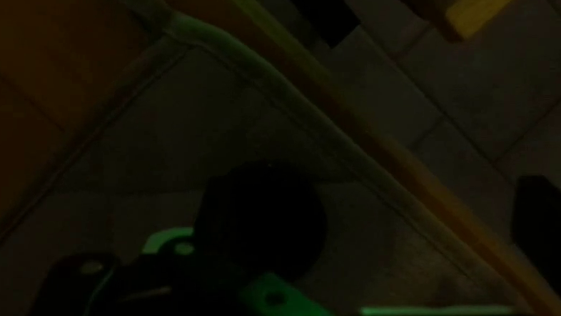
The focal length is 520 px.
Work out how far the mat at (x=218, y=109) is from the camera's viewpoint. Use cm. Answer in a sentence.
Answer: It's roughly 19.5cm from the lens.
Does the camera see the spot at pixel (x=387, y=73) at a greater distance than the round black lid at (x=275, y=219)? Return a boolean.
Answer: True
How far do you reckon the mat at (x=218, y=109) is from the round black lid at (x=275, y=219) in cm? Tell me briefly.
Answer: Estimated: 4.7cm.
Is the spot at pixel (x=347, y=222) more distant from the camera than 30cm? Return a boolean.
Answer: False
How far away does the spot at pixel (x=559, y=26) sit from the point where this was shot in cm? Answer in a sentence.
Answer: The depth is 106.1cm.
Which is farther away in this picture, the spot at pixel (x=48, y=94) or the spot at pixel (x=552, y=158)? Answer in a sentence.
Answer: The spot at pixel (x=552, y=158) is the farther one.
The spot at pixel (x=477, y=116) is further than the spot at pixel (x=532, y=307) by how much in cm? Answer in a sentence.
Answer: The spot at pixel (x=477, y=116) is 87.4cm farther back.
